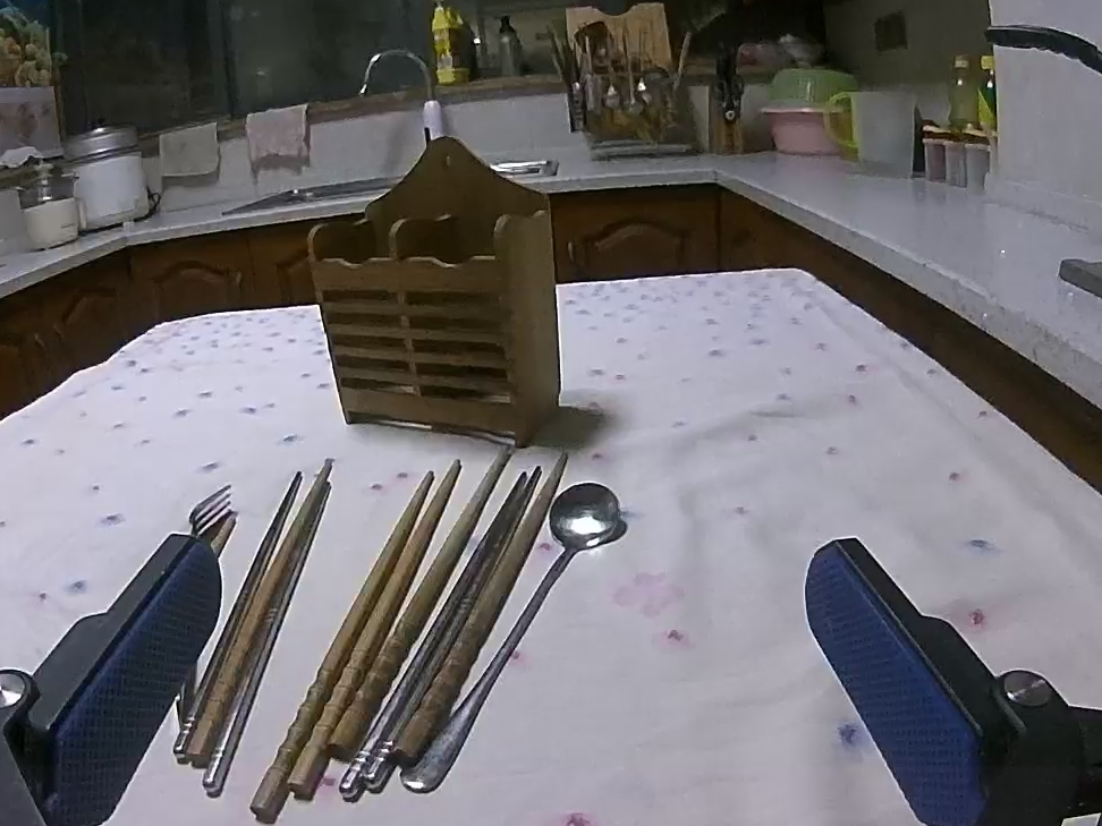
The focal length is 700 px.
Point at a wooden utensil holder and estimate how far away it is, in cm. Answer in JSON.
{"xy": [437, 289], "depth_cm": 41.3}
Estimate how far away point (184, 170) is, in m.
2.040
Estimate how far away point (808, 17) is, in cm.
191.6
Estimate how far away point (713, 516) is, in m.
0.325
